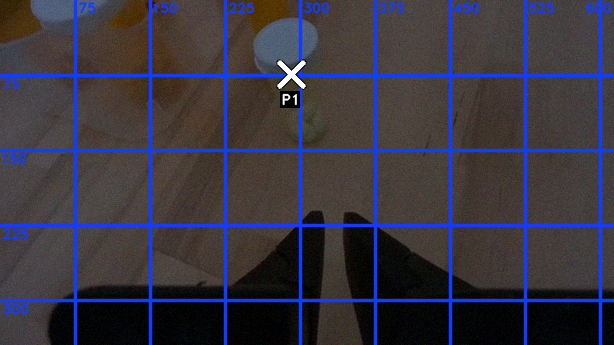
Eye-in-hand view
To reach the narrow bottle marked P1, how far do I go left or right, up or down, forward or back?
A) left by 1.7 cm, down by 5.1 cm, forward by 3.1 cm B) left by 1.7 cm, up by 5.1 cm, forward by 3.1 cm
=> B
